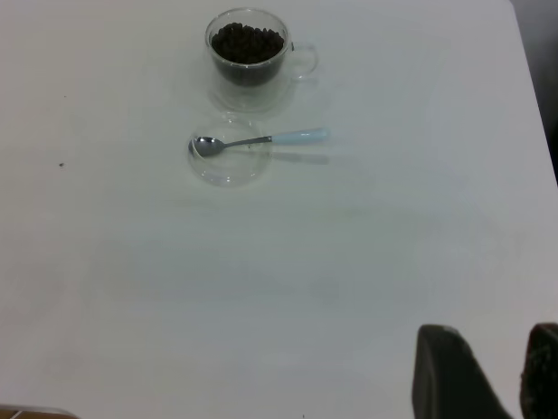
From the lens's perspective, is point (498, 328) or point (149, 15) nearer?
point (498, 328)

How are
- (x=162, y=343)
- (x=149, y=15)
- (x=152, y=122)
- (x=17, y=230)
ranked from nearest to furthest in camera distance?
1. (x=162, y=343)
2. (x=17, y=230)
3. (x=152, y=122)
4. (x=149, y=15)

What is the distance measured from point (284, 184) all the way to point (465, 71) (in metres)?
0.270

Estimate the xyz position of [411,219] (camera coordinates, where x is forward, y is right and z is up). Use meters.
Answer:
(0.549, 0.132, -0.010)

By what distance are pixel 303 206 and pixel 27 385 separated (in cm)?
29.2

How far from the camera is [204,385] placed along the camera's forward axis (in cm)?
46.0

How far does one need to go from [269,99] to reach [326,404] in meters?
0.334

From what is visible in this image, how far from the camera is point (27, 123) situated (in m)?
0.593

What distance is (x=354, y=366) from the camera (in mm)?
472

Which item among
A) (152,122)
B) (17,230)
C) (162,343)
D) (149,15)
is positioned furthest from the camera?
(149,15)

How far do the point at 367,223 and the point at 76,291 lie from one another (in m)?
0.281

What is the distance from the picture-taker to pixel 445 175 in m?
0.578

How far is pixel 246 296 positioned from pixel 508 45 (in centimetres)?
45.4

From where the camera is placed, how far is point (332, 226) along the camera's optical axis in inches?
21.30

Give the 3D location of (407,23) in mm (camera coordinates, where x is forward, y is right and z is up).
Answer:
(696, 160, 233)

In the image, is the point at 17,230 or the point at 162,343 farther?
the point at 17,230

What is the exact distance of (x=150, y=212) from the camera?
0.542 m

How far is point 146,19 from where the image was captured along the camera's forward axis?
2.242 ft

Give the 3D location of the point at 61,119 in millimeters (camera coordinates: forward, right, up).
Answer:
(597, -236, 98)

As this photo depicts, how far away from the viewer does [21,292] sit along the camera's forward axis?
0.495m

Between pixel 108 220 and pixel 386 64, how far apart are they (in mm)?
366

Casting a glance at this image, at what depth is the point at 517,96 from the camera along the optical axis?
0.638 m
